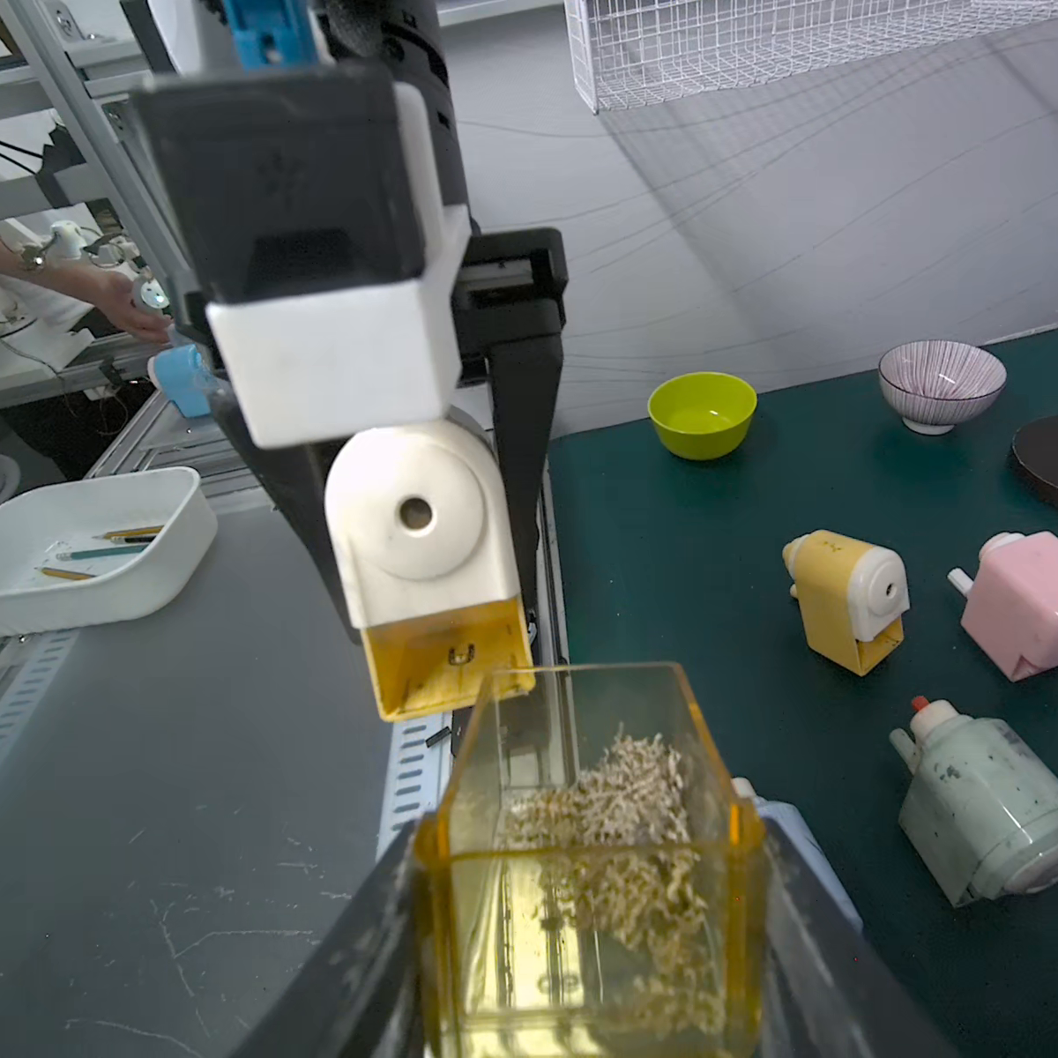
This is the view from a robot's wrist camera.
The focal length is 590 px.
grip width for the cream-and-yellow pencil sharpener @ (x=847, y=575) - 0.072 m
the cream-and-yellow pencil sharpener @ (x=847, y=575) z-depth - 0.395 m
